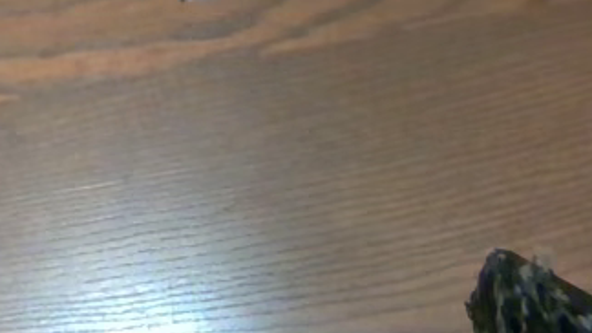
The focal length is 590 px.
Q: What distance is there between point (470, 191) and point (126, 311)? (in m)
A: My estimate is 0.200 metres.
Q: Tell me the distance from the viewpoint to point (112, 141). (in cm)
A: About 32.3 centimetres.
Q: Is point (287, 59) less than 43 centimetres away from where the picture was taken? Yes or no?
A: yes
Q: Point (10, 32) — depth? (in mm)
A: It's about 311 millimetres away.
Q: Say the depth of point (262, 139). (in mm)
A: I'd estimate 331 millimetres.
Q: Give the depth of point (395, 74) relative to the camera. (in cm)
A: That's 33.3 centimetres.
